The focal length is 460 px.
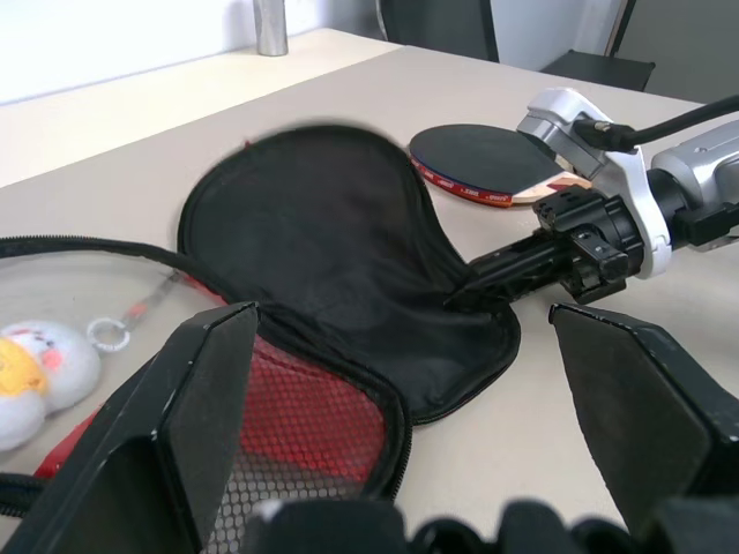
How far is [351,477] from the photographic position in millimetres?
194

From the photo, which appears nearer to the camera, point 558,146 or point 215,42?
point 558,146

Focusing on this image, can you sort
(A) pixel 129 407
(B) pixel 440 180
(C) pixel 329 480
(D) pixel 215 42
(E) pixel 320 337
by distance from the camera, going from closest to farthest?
1. (A) pixel 129 407
2. (C) pixel 329 480
3. (E) pixel 320 337
4. (B) pixel 440 180
5. (D) pixel 215 42

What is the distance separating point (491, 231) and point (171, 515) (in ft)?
1.085

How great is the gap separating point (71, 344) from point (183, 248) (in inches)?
4.11

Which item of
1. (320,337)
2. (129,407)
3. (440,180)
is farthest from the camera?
(440,180)

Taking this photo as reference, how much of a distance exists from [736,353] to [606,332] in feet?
0.870

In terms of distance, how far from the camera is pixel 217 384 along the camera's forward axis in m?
0.076

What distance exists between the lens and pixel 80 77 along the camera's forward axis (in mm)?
583

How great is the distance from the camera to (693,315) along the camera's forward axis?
0.297 meters

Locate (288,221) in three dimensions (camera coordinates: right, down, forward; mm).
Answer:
(-58, -42, 321)

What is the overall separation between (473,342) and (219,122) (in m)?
0.394

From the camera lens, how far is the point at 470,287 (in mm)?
265

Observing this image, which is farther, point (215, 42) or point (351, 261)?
point (215, 42)

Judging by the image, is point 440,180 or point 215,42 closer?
point 440,180

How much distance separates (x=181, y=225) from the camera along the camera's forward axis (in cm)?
32.1

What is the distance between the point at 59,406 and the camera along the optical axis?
0.684ft

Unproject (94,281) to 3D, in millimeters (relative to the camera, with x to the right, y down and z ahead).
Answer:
(-180, 0, 293)

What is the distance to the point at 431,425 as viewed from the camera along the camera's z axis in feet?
0.735

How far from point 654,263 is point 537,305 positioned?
78mm

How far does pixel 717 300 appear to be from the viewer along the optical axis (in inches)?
12.16

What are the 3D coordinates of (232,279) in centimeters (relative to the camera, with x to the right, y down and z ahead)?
(-8.7, -0.1, 28.7)

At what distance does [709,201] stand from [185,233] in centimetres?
31.5
